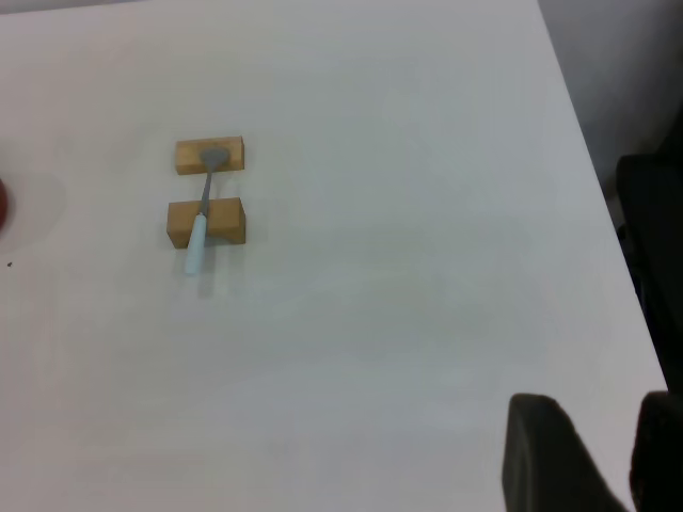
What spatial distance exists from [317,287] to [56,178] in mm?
272

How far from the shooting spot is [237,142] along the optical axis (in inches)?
24.10

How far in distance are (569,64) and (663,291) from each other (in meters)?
0.344

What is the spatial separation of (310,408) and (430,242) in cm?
18.0

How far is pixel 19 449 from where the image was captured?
48.6 centimetres

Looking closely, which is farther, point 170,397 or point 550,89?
point 550,89

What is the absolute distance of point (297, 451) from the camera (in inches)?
18.92

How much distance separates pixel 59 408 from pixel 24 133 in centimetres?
29.0

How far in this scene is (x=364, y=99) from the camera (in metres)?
0.656

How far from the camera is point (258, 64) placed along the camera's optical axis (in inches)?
26.92

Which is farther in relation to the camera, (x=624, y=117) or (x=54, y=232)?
(x=624, y=117)

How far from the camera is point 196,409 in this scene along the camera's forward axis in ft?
1.634

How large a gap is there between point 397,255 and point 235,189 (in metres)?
0.164

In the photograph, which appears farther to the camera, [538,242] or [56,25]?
[56,25]

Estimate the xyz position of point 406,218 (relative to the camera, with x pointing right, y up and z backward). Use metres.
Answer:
(0.063, 0.039, -0.583)

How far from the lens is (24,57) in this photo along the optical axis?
2.280 ft

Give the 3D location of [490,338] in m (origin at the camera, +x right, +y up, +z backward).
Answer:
(0.124, -0.062, -0.523)

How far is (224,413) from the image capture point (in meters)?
0.496

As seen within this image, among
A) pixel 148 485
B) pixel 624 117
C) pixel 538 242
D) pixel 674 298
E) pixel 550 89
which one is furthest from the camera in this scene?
pixel 624 117

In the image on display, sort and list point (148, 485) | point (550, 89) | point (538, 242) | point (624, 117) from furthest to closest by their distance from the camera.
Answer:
point (624, 117) → point (550, 89) → point (538, 242) → point (148, 485)

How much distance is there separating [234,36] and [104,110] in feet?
0.528

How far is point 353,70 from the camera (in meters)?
0.677

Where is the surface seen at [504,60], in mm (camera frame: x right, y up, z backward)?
(175, 210, -680)
